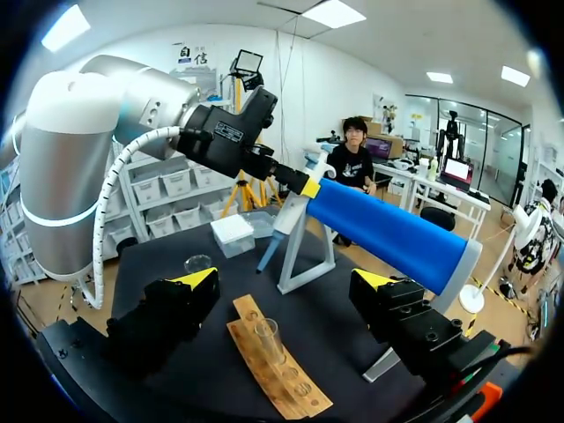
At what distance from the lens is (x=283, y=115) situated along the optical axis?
2.44 metres

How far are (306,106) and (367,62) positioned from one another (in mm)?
2132

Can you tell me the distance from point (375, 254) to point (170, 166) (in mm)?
2077

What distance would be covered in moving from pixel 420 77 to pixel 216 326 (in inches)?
220.77

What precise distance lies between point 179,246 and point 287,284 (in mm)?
411

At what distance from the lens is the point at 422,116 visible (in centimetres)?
383.9

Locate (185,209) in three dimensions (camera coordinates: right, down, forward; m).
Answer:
(-1.125, 0.039, 1.876)

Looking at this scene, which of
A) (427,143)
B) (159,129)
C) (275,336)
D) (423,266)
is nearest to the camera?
(159,129)

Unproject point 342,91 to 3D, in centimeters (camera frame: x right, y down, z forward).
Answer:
(104.0, -210.7, 284.2)

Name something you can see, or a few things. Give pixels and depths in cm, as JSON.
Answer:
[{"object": "test tube", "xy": [267, 340], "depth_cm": 14.1}, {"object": "blue-topped pipette stand", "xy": [389, 239], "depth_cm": 20.2}]

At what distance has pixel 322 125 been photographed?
113.63 inches

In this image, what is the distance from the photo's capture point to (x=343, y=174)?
5.165ft

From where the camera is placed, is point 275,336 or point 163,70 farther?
point 163,70

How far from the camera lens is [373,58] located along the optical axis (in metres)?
2.57

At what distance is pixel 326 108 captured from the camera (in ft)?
9.19

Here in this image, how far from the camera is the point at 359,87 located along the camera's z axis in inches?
118.70

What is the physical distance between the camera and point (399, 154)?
2984 mm

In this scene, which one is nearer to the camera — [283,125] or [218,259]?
[218,259]
